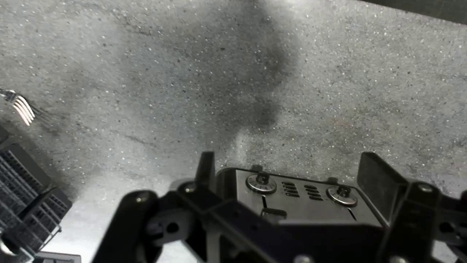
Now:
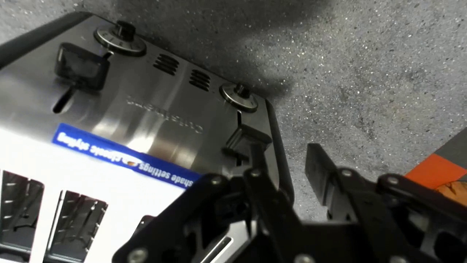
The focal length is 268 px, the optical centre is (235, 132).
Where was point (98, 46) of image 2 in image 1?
[255, 194]
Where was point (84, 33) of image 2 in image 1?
[243, 188]
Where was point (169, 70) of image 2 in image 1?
[295, 194]
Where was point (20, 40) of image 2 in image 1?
hidden
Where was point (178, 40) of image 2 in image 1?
[287, 167]
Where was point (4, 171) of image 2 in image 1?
out of view
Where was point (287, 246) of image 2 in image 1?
on the gripper
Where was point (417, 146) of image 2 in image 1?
out of view
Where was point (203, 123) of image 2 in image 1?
hidden
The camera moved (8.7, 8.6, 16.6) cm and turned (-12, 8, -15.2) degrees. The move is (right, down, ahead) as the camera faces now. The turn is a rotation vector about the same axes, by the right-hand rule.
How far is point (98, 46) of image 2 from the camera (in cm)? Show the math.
Match in image 1: (255, 194)
Lens distortion: small
With the camera's turn undone = (255, 194) rotated by (12, -8, 15.2) degrees = (209, 136)
Disparity in x = 209 - 98 = 111 px
Pixels from centre = 209 - 235 = -26 px
Depth = (focal length * move right - pixels from centre * move ahead) / disparity = (268 * 8.7 - (-26) * 16.6) / 111 = (2331.6 - (-431.6)) / 111 = 2763.2 / 111 = 24.9 cm
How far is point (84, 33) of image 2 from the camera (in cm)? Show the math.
Match in image 1: (243, 188)
Lens distortion: small
With the camera's turn undone = (243, 188) rotated by (12, -8, 15.2) degrees = (199, 127)
Disparity in x = 199 - 84 = 115 px
Pixels from centre = 199 - 235 = -36 px
Depth = (focal length * move right - pixels from centre * move ahead) / disparity = (268 * 8.7 - (-36) * 16.6) / 115 = (2331.6 - (-597.6)) / 115 = 2929.2 / 115 = 25.5 cm
